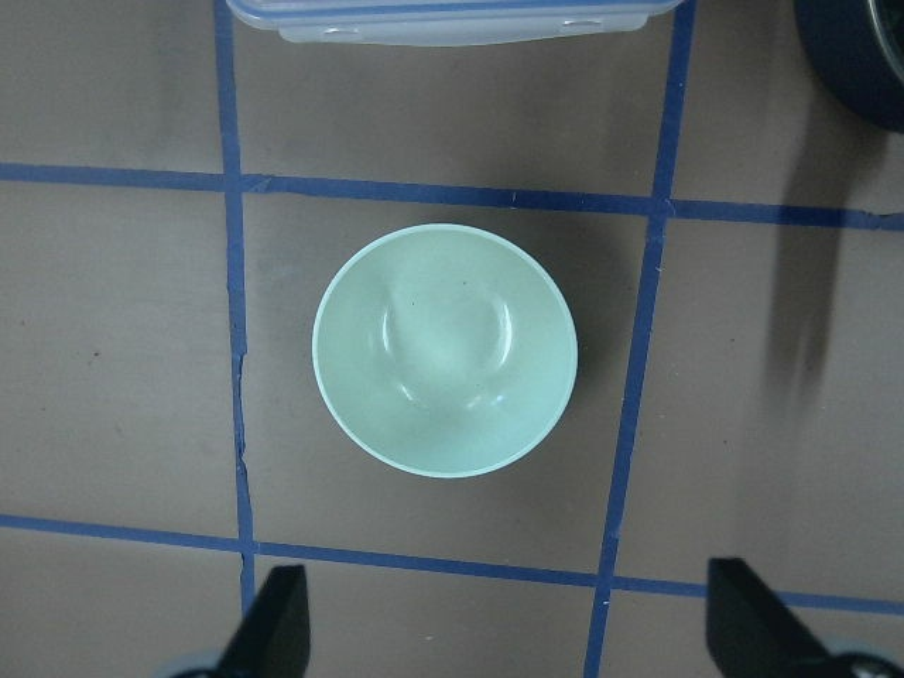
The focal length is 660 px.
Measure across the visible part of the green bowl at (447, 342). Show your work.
Physical size: about 13.5 cm
Edge pixels: (312, 351), (577, 351)
Apparent size = 577 - 312 = 265 px
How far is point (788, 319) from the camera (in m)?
0.367
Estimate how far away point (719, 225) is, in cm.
35.6
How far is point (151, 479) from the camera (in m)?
0.437
